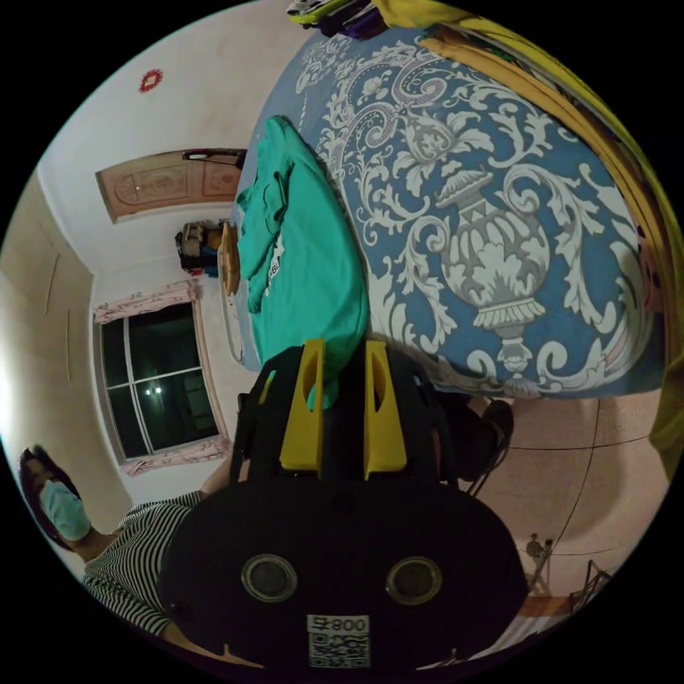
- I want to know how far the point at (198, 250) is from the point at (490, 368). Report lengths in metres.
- Approx. 4.127 metres.
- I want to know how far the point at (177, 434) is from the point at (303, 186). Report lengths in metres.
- Approx. 4.841 metres.
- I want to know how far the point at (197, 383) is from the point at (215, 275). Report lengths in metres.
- Approx. 2.244 metres.
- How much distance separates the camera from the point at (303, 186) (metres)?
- Approx. 0.306 metres.
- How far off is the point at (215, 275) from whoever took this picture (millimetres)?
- Approx. 3414 millimetres.
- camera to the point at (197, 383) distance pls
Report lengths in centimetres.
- Approx. 344.9 centimetres.
